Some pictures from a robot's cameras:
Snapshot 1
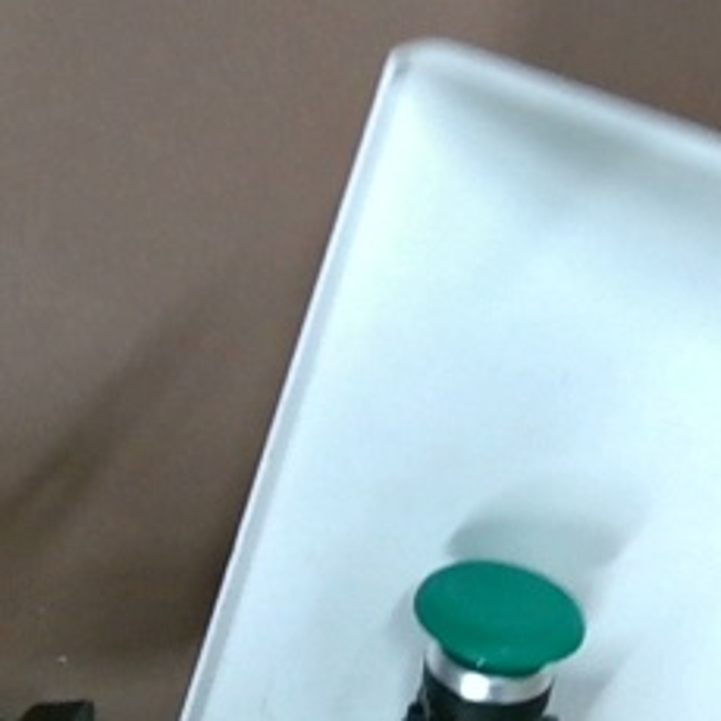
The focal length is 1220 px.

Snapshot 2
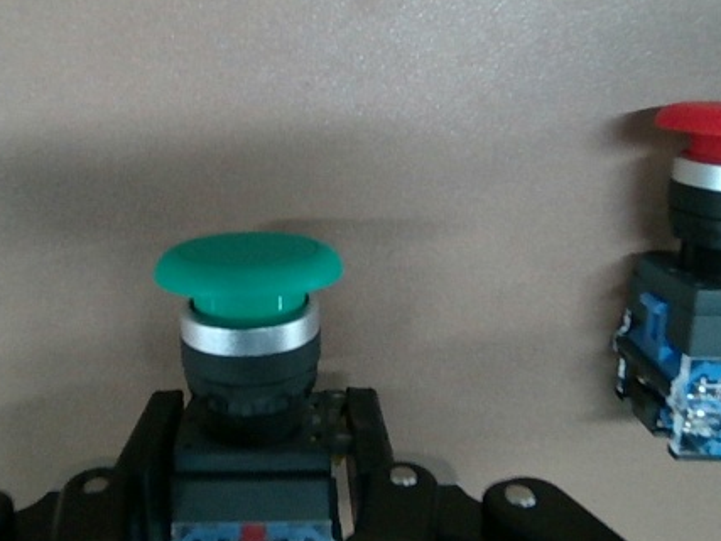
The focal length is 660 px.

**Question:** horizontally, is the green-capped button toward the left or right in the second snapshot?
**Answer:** Left

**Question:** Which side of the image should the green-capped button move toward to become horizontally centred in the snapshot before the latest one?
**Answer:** Left

